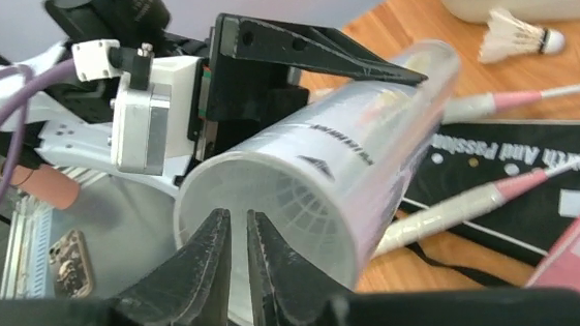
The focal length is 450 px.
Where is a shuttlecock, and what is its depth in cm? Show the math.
Location: (514, 37)
Opposite edges: (487, 34), (556, 53)
Size in pixels = sqrt((556 - 487)^2 + (53 - 34)^2) = 72 px
True size ≈ 7.9 cm
Depth = focal length * true size / size in pixels = 450 * 7.9 / 72 = 49.4 cm
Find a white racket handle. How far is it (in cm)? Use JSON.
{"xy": [478, 201], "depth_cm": 44.3}
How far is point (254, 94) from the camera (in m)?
0.277
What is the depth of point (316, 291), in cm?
8.0
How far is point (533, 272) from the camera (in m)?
0.413
